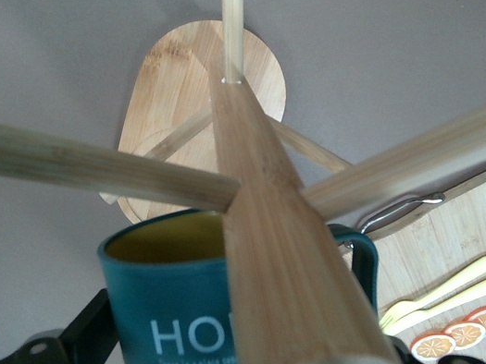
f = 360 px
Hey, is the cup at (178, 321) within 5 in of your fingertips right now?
yes
